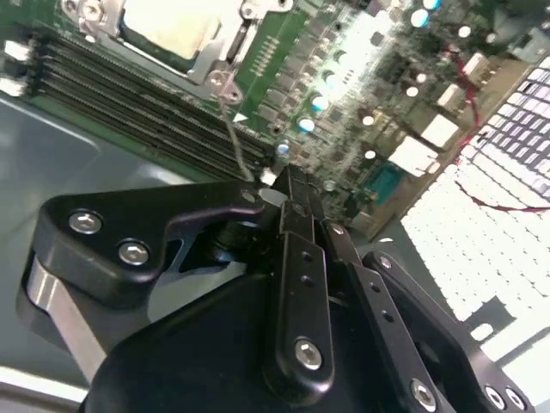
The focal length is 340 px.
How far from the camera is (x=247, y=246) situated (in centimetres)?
11.1

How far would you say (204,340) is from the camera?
64mm

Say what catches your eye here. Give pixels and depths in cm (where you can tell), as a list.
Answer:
- thin wire locking lever (240, 155)
- silver cpu cover (214, 62): 18.5 cm

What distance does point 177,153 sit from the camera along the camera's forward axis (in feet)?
0.710

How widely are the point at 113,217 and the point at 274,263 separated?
41 millimetres

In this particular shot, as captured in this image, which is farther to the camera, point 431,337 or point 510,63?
point 510,63

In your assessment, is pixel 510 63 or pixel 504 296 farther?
pixel 510 63

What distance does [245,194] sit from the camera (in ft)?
0.362

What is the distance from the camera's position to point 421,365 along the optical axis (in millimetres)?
72

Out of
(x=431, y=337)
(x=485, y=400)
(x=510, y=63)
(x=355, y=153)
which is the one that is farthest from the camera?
(x=355, y=153)

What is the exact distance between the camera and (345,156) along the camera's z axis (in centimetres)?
22.0

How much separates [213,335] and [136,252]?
23 millimetres

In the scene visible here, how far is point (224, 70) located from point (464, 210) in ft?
0.471

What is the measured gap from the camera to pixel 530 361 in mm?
110

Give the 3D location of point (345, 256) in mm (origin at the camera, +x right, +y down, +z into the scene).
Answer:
(22, 16, 107)

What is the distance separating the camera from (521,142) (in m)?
0.148

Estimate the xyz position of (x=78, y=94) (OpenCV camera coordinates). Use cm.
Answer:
(-11.3, -6.4, 19.6)

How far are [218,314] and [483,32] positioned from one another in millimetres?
201
